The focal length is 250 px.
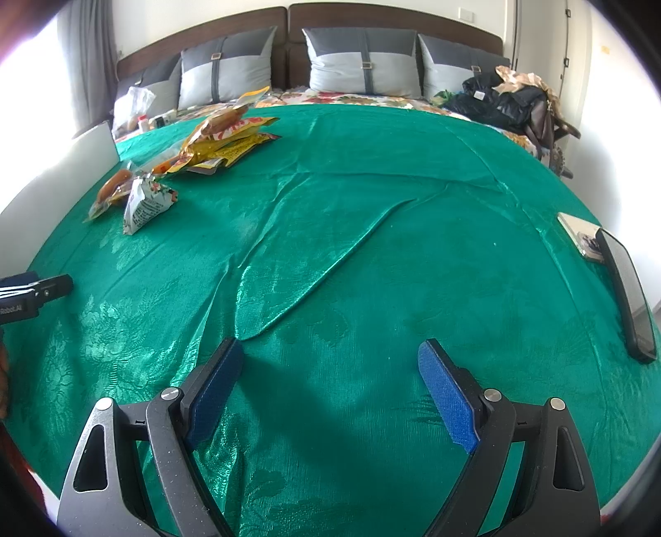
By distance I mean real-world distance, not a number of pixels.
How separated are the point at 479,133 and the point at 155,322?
1.920 ft

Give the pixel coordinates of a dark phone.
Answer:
(628, 289)

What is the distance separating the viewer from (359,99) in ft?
2.792

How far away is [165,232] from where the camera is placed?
0.182 m

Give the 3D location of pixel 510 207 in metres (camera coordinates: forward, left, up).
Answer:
(0.203, -0.187, 0.067)

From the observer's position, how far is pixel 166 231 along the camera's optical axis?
18.4 cm

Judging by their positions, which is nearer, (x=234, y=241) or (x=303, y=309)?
(x=303, y=309)

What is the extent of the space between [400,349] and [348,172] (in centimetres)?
18.0

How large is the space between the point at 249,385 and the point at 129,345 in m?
0.083

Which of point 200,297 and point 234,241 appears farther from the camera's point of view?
point 234,241

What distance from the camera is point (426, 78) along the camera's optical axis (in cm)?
93.0

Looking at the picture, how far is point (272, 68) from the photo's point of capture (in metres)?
0.983

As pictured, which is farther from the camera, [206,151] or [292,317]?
[206,151]

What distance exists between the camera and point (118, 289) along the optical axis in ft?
0.464

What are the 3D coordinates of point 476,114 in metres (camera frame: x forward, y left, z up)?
(0.768, -0.622, 0.661)

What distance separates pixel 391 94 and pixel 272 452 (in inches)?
51.82

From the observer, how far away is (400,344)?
0.117 m

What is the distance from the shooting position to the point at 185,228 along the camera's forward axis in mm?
184
